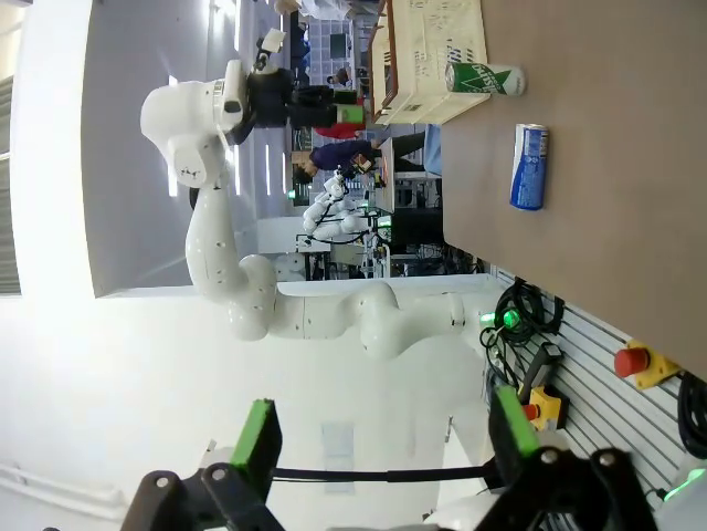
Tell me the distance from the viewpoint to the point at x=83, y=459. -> 2.1 m
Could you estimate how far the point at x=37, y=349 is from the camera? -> 1.9 m
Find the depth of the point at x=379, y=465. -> 2.2 m
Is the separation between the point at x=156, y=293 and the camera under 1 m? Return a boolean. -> False
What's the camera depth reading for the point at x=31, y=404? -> 2.0 m
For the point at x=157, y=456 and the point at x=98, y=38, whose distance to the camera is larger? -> The point at x=157, y=456
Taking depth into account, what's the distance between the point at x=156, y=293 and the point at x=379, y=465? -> 1.6 m
